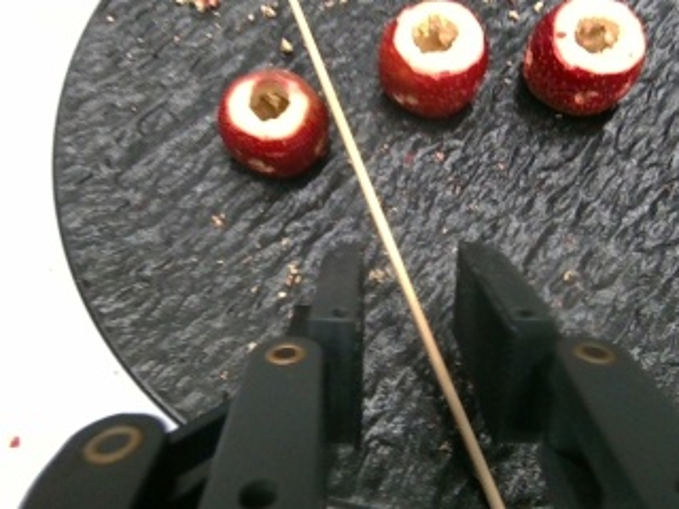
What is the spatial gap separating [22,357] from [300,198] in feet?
0.299

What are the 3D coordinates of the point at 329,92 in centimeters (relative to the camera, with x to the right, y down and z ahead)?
(-0.3, -4.9, 13.9)

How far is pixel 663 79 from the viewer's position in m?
0.130

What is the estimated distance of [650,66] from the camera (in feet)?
0.431

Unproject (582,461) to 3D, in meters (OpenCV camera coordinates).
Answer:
(0.033, 0.028, 0.060)

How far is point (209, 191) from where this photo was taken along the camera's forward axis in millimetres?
129

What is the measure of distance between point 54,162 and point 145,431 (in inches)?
3.70

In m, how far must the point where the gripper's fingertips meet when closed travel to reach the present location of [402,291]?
0.009

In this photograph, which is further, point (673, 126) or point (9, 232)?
point (9, 232)

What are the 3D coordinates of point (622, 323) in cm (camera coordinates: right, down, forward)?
(7.0, 1.7, 11.0)

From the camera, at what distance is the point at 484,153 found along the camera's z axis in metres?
0.132

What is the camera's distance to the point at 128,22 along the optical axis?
0.139m

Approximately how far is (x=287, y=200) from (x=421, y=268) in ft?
0.137

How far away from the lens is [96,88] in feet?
0.434

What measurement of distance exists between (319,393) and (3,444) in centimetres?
11.5

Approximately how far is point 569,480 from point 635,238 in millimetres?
82

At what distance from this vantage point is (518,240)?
4.85 inches

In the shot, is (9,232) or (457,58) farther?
(9,232)

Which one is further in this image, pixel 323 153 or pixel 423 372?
pixel 323 153

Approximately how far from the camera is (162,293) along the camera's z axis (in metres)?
0.116

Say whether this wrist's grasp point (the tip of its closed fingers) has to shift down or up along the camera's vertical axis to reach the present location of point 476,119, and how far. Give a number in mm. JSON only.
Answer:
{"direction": "up", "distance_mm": 47}

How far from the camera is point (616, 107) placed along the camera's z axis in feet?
0.429

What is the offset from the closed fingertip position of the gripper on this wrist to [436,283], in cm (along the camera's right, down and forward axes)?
(1.0, 0.1, 0.9)

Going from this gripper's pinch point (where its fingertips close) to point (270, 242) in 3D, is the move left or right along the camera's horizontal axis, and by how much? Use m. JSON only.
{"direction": "left", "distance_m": 0.035}

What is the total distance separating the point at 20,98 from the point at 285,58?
93 mm
